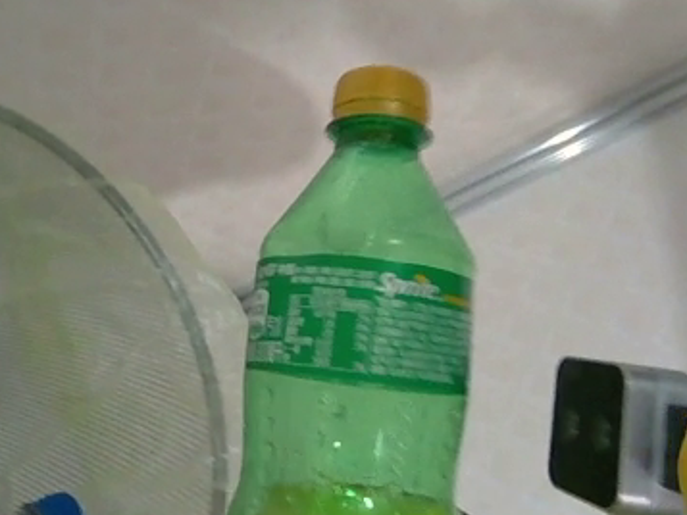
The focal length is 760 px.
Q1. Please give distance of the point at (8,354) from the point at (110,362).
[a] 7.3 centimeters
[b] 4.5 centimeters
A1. a

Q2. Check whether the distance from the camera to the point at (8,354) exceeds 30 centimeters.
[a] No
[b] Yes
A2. b

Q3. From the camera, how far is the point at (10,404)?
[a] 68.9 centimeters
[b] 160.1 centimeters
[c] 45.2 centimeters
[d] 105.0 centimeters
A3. c

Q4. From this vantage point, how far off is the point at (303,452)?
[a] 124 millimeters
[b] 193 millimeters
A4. b

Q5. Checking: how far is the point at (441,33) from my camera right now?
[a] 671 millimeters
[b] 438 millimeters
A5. a

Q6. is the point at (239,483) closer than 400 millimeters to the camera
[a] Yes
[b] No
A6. a

